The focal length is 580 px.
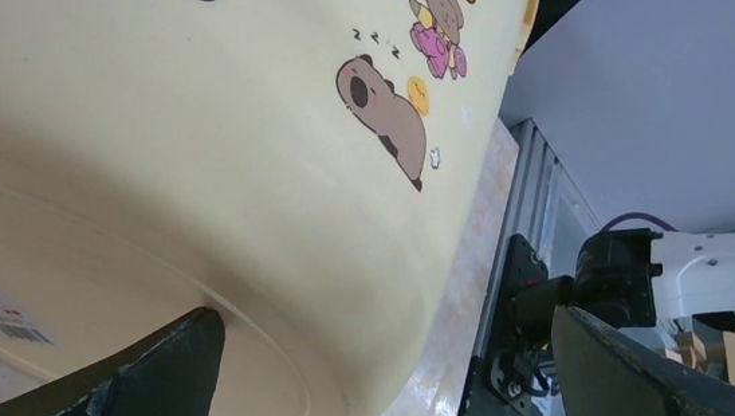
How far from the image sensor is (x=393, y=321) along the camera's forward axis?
0.152 metres

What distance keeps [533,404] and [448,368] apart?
0.131 metres

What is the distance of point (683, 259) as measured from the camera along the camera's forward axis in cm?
46.5

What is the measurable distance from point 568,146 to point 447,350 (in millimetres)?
432

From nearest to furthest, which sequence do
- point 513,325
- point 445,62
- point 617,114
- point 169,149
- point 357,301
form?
1. point 169,149
2. point 357,301
3. point 445,62
4. point 513,325
5. point 617,114

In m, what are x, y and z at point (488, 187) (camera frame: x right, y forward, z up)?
(0.136, 0.647, 0.023)

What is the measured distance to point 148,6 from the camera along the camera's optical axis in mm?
121

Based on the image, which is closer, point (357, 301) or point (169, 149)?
point (169, 149)

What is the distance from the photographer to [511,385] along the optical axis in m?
0.529

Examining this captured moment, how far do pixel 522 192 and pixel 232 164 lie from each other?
619 mm

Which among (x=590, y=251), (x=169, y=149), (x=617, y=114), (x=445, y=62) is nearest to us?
(x=169, y=149)

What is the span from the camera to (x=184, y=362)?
121 mm

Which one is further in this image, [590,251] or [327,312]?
[590,251]

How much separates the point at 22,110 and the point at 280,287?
0.060 metres

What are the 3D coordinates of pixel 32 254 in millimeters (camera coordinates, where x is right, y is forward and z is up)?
(-83, 145, -12)

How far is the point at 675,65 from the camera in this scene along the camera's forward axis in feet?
2.273

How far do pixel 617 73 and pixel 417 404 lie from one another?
0.504 m

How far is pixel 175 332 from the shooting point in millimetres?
121

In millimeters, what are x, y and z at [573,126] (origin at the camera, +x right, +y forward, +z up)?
(280, 787, 110)

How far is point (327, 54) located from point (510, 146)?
613 millimetres

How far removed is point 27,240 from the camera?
139mm

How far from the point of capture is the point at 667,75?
704mm

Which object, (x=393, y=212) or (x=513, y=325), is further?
(x=513, y=325)
